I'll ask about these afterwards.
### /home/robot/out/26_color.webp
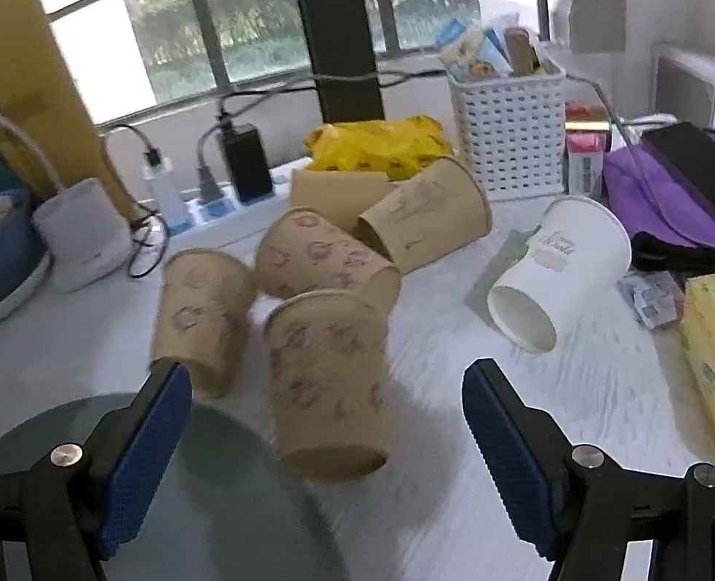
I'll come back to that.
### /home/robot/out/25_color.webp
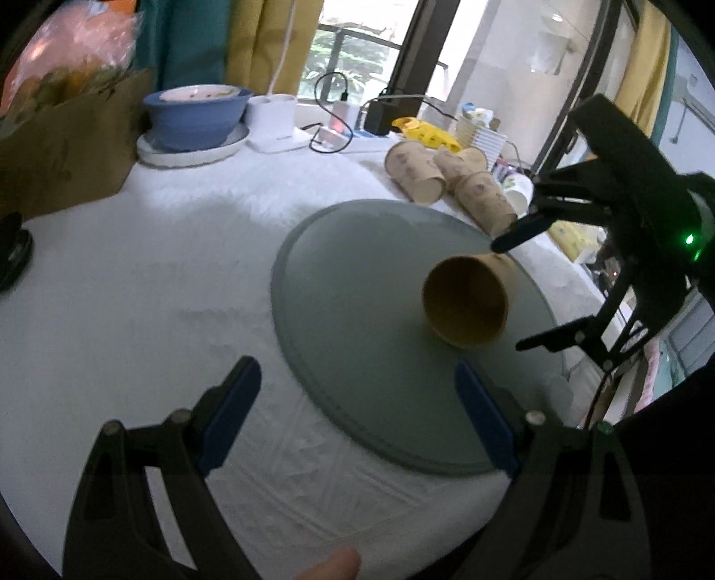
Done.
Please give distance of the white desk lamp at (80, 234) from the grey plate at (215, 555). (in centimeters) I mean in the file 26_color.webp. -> Around 36.1 centimetres
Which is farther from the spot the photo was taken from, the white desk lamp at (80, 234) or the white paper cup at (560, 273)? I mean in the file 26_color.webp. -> The white desk lamp
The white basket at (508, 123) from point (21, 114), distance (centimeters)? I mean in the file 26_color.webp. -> Around 49.0 centimetres
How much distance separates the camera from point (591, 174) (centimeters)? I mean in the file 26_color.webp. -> Around 35.2 centimetres
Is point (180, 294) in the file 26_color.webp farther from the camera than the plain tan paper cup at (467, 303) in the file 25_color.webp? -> Yep
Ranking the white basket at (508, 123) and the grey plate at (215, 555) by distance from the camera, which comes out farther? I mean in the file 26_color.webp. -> The white basket
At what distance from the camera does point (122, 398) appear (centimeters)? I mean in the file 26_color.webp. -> Around 28.7 centimetres
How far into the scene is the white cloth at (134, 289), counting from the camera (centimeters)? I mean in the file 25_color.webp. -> Around 16.1 centimetres
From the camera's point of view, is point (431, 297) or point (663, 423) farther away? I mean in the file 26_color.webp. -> Point (431, 297)
